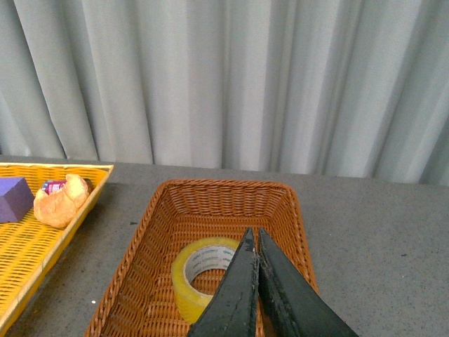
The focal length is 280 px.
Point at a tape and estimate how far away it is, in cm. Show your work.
Position in the image: (211, 253)
Endpoints: (178, 308), (214, 237)
Span in the image = sqrt((214 - 178)^2 + (308 - 237)^2) = 80 px
Real span: about 10.2 cm
Depth = focal length * real span / span in the image = 280 * 10.2 / 80 = 35.7 cm
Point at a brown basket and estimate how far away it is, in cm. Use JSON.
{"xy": [189, 210], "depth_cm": 51.5}
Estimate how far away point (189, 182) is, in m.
0.506
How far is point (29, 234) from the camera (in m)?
0.475
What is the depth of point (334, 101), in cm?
61.3
